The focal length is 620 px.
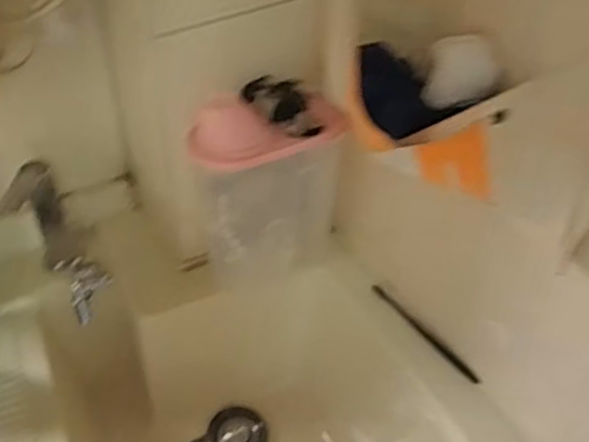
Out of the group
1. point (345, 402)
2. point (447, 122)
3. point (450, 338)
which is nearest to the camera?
point (447, 122)

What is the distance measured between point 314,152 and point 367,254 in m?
0.179

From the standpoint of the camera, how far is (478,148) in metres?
0.475

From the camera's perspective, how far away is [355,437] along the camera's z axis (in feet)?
2.608

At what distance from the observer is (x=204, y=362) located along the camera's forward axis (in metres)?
0.853

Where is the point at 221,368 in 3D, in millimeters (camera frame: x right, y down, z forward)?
(-106, 212, 857)

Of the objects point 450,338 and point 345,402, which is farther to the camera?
point 345,402

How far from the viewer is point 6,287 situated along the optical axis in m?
0.805

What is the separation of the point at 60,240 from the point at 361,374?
418 millimetres

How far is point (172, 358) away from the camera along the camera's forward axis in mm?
841

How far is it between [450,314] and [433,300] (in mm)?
28

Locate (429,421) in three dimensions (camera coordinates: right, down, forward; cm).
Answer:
(13.4, 21.0, 65.5)

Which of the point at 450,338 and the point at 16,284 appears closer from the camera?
the point at 450,338

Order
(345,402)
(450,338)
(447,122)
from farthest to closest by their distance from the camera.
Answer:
(345,402) → (450,338) → (447,122)

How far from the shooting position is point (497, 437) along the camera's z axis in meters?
0.627

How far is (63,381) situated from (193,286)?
20.7cm

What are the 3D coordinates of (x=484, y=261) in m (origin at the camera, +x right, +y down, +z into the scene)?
(0.182, 0.045, 0.663)

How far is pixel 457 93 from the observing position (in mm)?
511

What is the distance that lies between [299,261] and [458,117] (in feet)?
1.302

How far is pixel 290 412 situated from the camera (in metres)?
0.836

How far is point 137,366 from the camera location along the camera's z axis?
829mm

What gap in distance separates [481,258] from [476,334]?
0.083m

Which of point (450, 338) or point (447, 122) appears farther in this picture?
point (450, 338)
